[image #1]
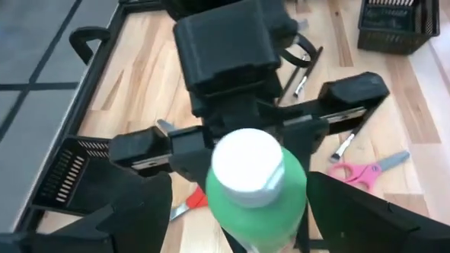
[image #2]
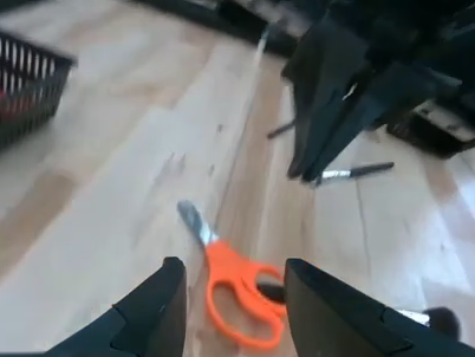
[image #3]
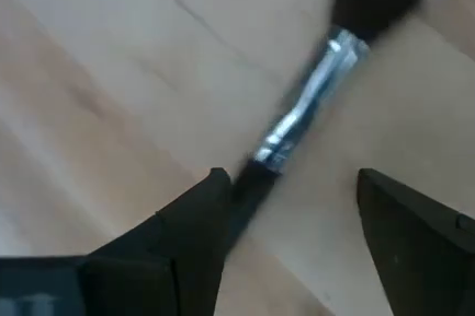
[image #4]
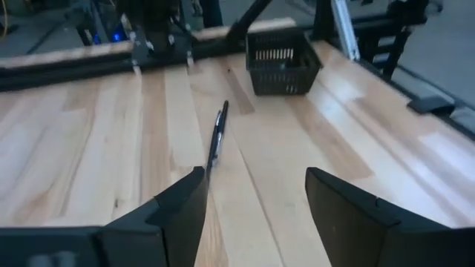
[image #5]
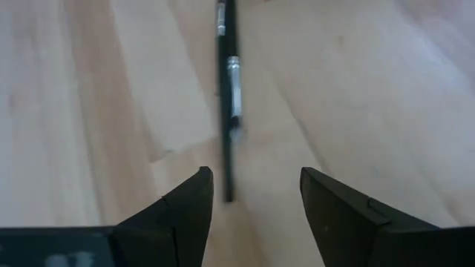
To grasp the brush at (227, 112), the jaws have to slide left.
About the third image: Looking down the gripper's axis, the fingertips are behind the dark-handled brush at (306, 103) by 0.6 inches.
